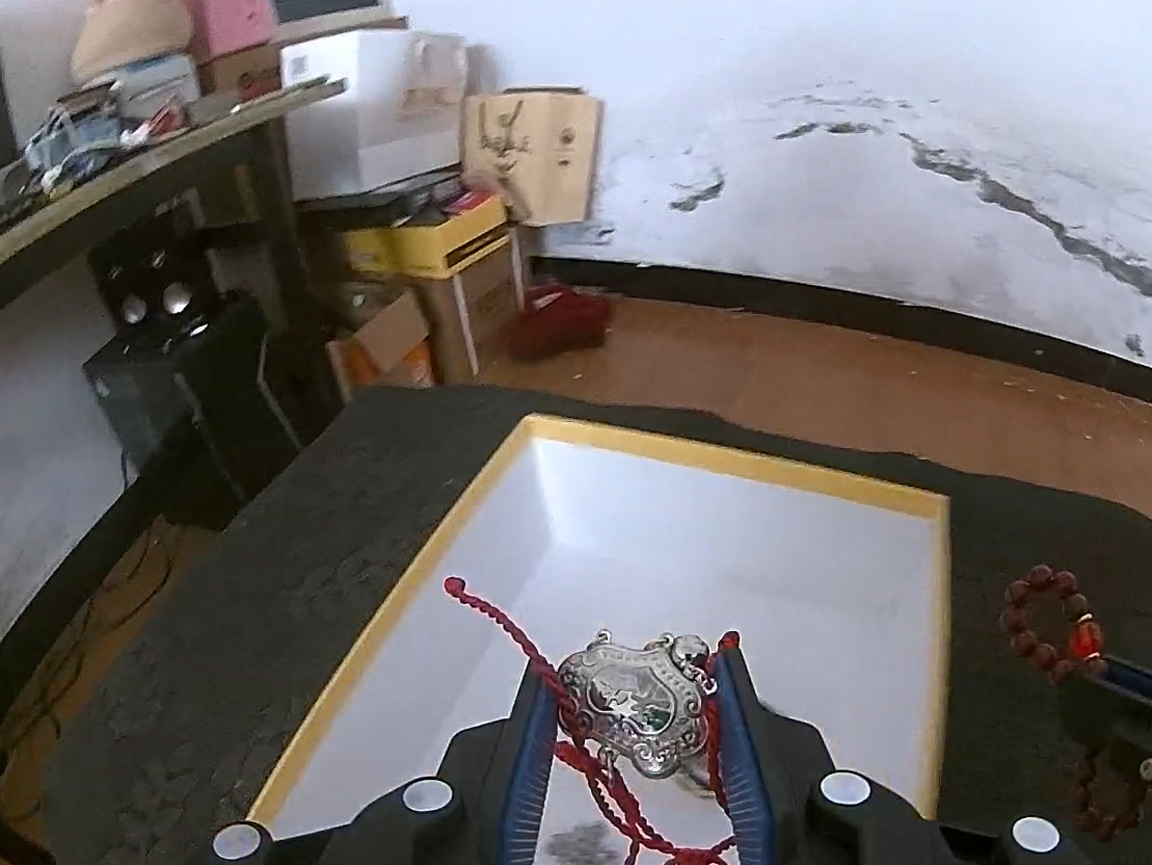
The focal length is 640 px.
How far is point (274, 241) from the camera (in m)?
0.76
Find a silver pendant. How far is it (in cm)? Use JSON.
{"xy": [638, 700], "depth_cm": 11.4}
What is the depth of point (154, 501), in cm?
108.4
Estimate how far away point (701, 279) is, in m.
1.57
